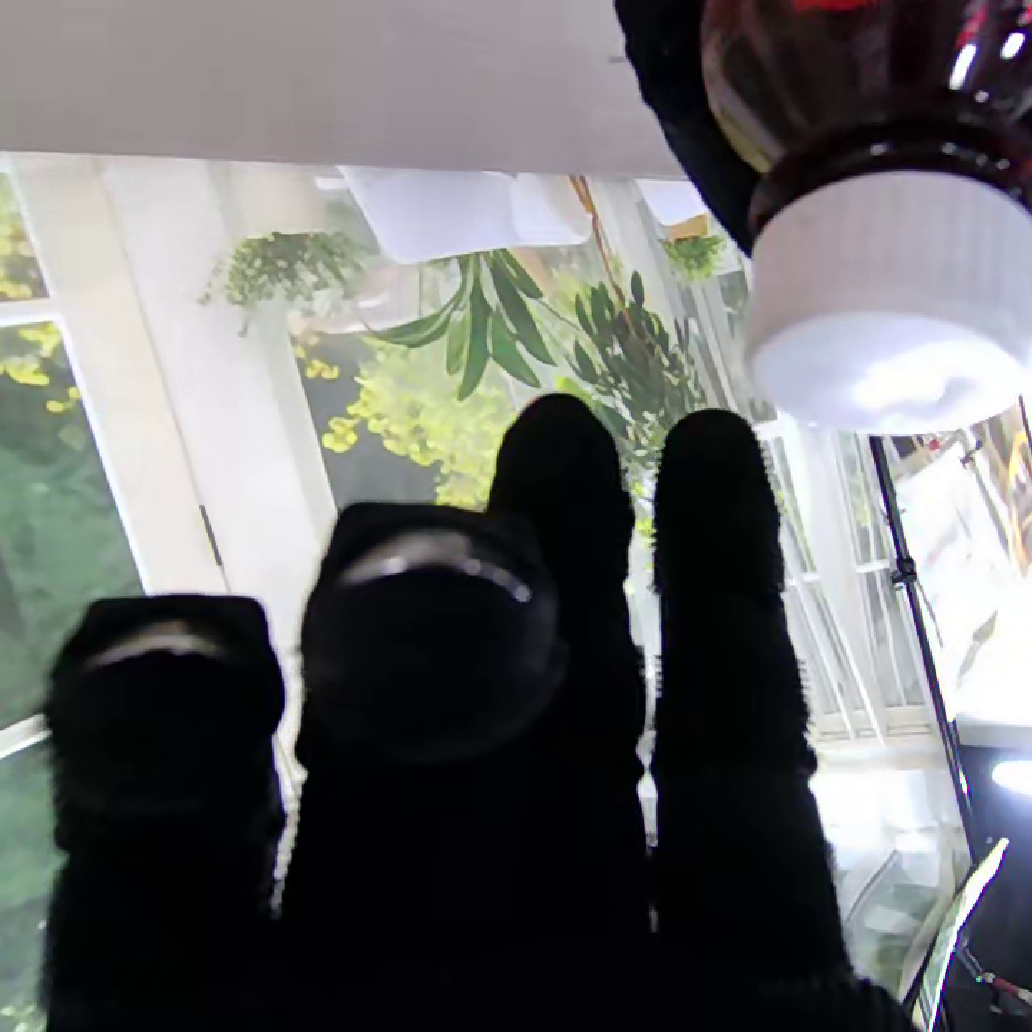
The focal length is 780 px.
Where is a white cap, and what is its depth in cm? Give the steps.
Location: (897, 260)
Endpoints: (888, 434), (902, 172)
Apparent size = √((902 - 888)² + (434 - 172)²) = 262 px
Real size ≈ 2.8 cm
Distance = focal length × real size / apparent size = 780 × 2.8 / 262 = 8.3 cm
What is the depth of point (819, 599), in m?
1.084
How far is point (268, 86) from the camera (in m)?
0.413
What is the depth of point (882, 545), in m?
1.264
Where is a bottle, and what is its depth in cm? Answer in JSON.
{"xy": [897, 105], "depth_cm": 8.8}
